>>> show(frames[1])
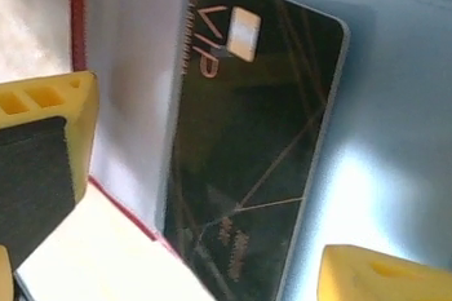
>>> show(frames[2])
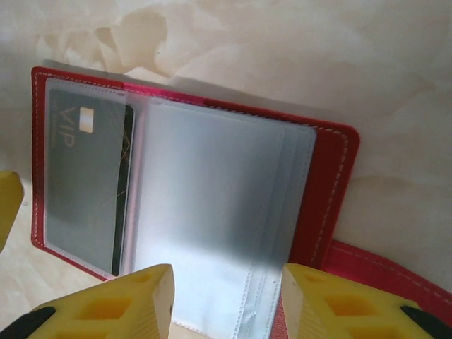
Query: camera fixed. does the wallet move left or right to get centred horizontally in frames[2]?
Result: right
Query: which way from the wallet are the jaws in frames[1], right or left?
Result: left
